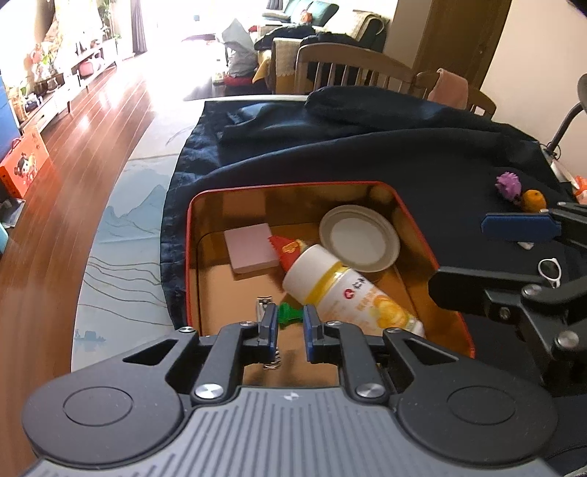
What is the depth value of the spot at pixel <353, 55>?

The z-distance from the camera to the spot at pixel <353, 55> is 0.810 m.

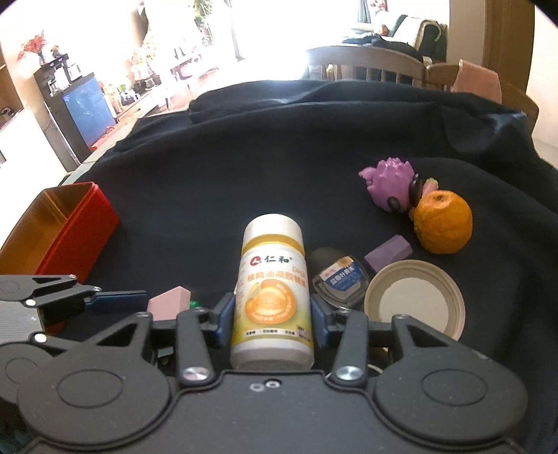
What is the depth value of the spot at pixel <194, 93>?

The z-distance from the camera to the spot at pixel <194, 93> is 2.961 m.

